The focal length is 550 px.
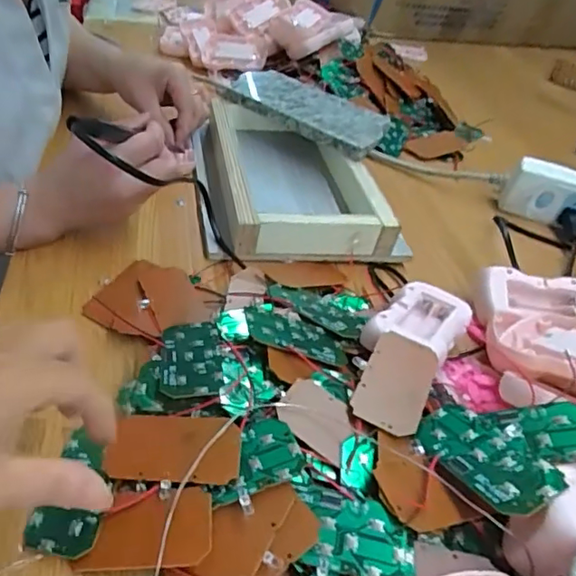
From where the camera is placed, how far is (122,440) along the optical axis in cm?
29.3

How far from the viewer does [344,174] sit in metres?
0.565

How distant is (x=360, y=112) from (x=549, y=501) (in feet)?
1.468

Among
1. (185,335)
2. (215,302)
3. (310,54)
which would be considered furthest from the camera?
(310,54)

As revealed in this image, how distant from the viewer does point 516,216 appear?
2.047ft

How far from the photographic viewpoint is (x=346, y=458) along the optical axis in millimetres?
313

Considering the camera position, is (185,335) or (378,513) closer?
(378,513)

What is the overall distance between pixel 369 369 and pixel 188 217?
0.856 feet

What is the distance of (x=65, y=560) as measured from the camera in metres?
0.253

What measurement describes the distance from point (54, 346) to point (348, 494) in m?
0.168

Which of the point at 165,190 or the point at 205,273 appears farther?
the point at 165,190

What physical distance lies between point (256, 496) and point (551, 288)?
12.24 inches

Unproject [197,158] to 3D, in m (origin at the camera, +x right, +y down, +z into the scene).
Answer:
(-0.101, -0.136, 0.571)

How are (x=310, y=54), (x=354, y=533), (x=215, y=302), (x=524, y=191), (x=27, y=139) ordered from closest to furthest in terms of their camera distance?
(x=354, y=533), (x=215, y=302), (x=27, y=139), (x=524, y=191), (x=310, y=54)

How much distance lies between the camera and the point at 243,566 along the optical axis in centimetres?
26.1

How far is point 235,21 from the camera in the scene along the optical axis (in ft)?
2.732

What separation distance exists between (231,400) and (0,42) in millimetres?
354

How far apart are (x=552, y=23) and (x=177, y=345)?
1.129m

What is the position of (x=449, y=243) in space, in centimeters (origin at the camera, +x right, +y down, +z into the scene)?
(17.4, -5.0, 67.2)

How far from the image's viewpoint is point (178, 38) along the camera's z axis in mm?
841

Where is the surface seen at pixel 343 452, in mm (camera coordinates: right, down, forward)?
(27, 92, 314)

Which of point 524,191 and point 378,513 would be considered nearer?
point 378,513

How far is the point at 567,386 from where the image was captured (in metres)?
0.374
